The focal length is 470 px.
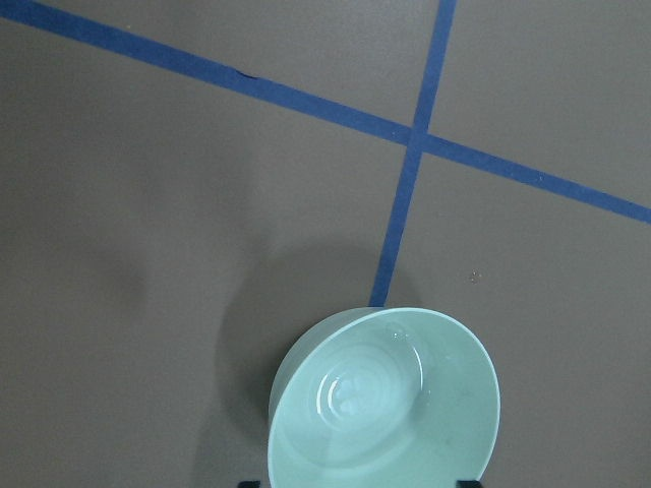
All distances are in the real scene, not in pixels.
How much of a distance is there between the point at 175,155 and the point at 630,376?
13.10 inches

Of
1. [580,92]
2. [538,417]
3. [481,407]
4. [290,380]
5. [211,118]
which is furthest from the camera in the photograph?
[538,417]

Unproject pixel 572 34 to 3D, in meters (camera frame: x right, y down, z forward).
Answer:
(0.145, -0.125, 0.276)

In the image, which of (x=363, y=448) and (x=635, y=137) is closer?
(x=363, y=448)

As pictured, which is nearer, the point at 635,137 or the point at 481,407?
the point at 481,407

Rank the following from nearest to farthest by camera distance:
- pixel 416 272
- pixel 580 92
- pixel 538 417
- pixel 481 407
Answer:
pixel 481 407, pixel 416 272, pixel 580 92, pixel 538 417

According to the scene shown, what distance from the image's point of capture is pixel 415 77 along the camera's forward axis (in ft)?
0.81

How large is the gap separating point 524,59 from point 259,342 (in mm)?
215

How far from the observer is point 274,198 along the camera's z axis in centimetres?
23.1

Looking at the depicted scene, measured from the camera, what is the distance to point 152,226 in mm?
214

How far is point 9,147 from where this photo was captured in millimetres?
193

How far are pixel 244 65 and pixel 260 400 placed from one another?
164mm

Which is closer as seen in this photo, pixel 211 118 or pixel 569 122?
pixel 211 118

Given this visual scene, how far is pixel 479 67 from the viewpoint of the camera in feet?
0.85

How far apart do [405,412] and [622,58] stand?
0.25m

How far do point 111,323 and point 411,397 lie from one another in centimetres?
16.2

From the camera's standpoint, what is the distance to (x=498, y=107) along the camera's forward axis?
10.48 inches

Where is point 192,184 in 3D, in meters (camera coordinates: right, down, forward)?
(-0.061, -0.028, 0.218)

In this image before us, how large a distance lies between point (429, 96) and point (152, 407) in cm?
21.1

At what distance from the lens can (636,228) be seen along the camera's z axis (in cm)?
31.3

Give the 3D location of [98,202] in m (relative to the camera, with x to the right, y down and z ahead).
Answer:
(-0.099, -0.019, 0.206)

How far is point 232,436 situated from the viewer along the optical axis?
0.785 feet

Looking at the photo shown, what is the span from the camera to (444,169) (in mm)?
260
